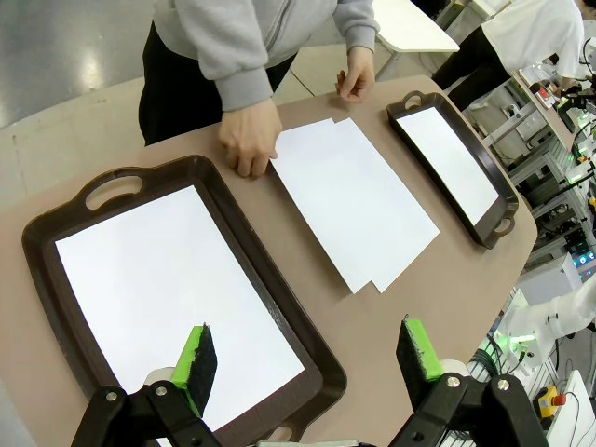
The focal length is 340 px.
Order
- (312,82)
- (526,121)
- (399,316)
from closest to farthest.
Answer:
(399,316) → (312,82) → (526,121)

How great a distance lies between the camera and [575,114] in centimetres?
205.8

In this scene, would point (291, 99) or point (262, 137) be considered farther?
point (291, 99)

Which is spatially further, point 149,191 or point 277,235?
point 277,235

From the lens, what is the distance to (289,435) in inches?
14.06

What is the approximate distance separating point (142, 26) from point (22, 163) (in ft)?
3.99

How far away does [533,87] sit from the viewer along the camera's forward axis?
1529 mm

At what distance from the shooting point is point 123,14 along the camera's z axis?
1.76 m

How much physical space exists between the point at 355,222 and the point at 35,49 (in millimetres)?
2149

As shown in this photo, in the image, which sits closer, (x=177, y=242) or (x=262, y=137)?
(x=177, y=242)

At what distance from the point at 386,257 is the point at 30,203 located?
0.56 metres

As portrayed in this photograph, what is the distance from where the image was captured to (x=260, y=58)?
0.43 metres

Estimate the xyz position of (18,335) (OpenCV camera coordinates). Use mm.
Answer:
(-337, 134, 290)

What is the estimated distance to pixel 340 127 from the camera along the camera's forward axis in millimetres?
640

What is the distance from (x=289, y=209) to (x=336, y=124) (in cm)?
23.5

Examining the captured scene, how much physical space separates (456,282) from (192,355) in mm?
603

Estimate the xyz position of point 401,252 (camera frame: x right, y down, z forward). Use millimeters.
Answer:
(185, 48, 568)

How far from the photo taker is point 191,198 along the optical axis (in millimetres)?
454

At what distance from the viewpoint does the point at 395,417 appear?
1.423 ft

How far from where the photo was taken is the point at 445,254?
2.006 feet

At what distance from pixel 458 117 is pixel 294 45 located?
0.51m

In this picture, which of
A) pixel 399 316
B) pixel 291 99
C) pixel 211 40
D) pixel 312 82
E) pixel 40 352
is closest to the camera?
pixel 40 352

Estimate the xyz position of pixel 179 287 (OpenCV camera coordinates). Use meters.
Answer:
(-0.146, 0.077, 0.397)
